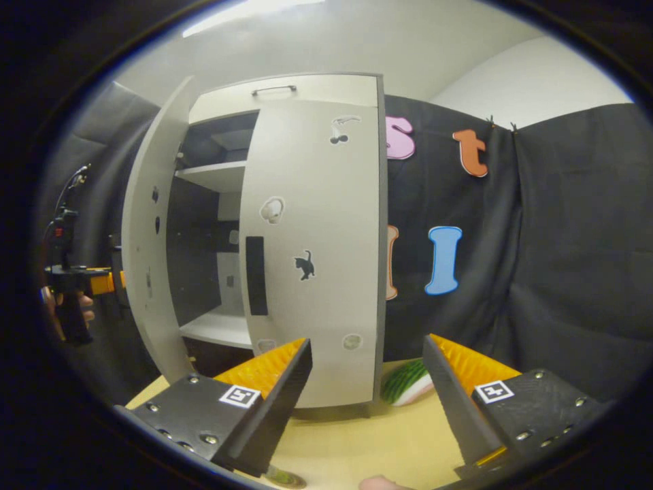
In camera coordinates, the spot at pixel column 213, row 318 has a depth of 55.6 centimetres.
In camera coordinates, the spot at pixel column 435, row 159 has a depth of 72.9 centimetres.
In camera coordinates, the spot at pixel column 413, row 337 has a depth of 79.0 centimetres.
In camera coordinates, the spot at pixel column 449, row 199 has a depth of 74.4 centimetres.
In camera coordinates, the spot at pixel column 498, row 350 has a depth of 74.6 centimetres.
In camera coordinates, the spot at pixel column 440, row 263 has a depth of 76.5 centimetres.
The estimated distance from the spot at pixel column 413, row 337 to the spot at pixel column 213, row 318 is 76.8 centimetres.
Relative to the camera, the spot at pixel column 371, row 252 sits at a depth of 40.1 centimetres.
